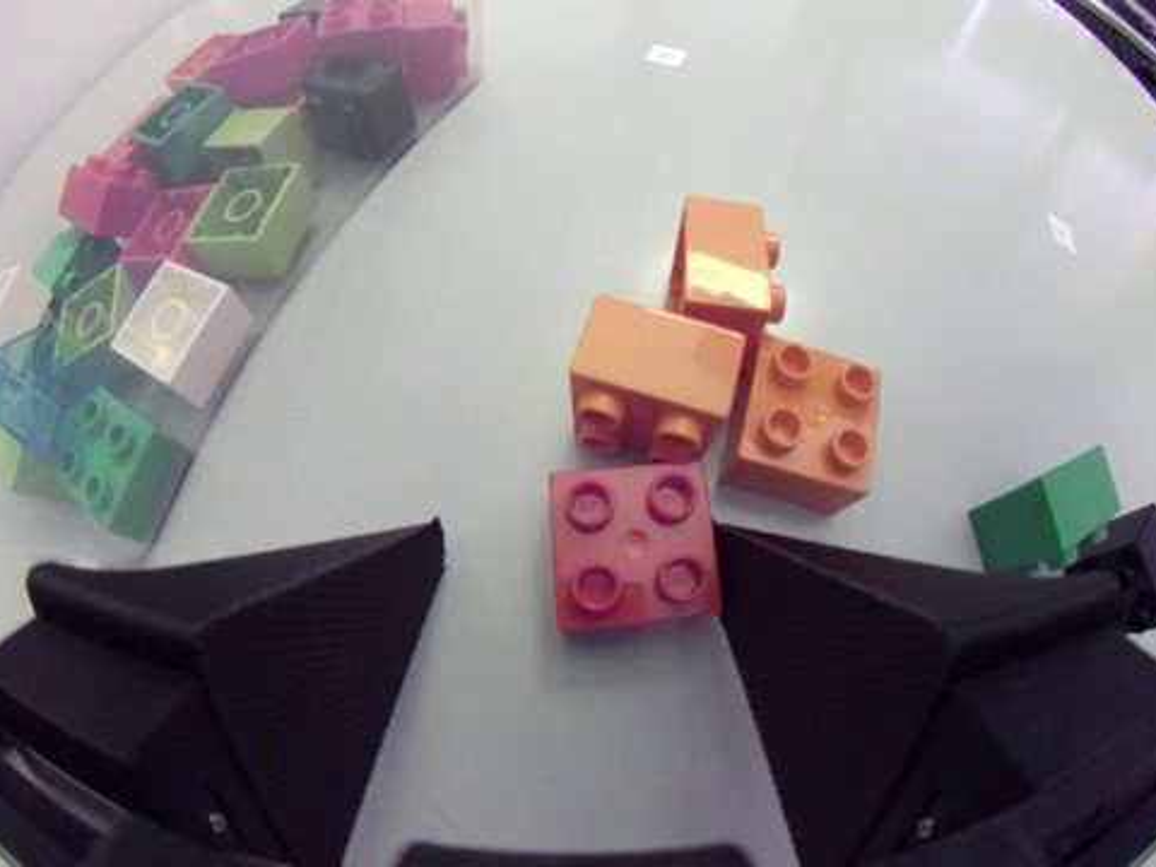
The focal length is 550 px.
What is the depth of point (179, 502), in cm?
12.5
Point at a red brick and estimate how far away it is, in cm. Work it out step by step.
Position in the image: (632, 547)
Edge pixels: (624, 468), (639, 624)
Span in the image = √((639 - 624)² + (624 - 468)²) = 157 px
Real span ≈ 3.0 cm
Distance from the camera = focal length · real span / span in the image = 550 · 3.0 / 157 = 10.5 cm
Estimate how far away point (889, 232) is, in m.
0.157
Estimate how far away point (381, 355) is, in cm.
14.1
